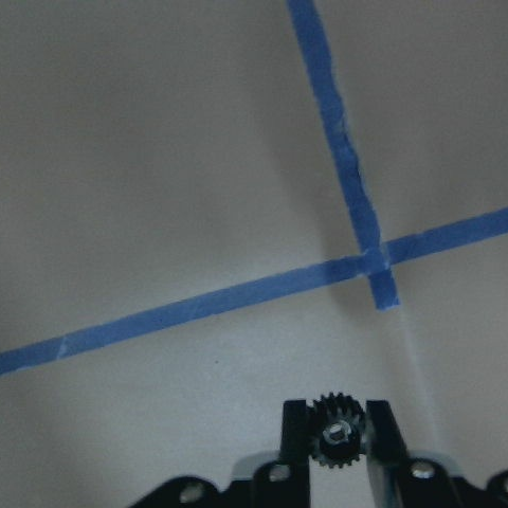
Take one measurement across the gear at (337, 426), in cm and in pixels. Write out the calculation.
Actual size ≈ 2.2 cm
Endpoints: (337, 394), (337, 466)
Size in the image = 466 - 394 = 72 px
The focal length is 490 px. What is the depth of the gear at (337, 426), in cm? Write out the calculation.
Distance from the camera = focal length * actual size / size in the image = 490 * 2.2 / 72 = 15.0 cm
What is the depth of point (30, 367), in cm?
21.7
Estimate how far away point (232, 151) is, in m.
0.19
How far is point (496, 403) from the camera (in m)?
0.21
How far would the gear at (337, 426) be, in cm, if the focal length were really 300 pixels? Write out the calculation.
Distance from the camera = focal length * actual size / size in the image = 300 * 2.2 / 72 = 9.2 cm
